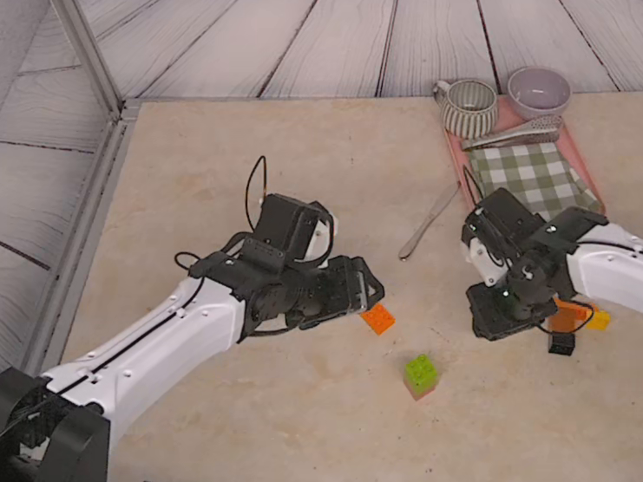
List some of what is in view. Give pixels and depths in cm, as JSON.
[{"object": "small lime green brick", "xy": [421, 374], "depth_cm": 84.5}, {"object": "pink tray", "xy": [508, 123], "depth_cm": 118.6}, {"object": "purple bowl", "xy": [535, 93], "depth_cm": 120.5}, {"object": "metal tongs", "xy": [530, 132], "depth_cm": 113.0}, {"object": "ribbed grey cup", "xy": [469, 107], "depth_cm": 112.9}]
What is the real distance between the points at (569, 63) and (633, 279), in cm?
71.3
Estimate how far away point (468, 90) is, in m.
1.188
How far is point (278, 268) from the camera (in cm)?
67.4
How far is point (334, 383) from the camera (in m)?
0.896
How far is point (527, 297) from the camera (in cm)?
73.5
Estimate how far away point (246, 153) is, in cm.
117.2
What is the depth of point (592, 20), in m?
1.146
